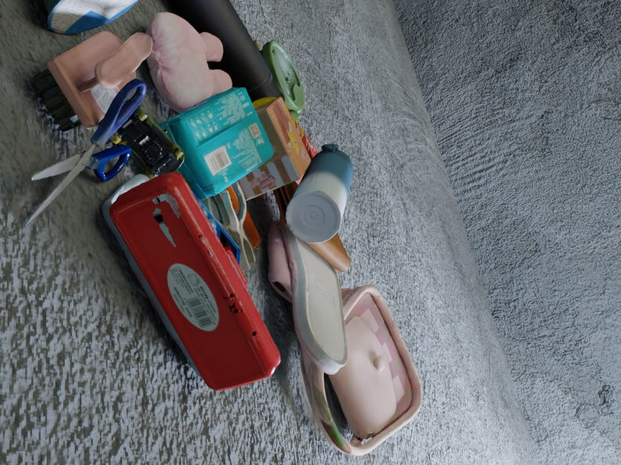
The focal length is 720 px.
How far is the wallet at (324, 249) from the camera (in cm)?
95.2
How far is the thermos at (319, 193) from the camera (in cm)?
90.2
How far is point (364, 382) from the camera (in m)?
0.885
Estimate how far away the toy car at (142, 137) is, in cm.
69.2
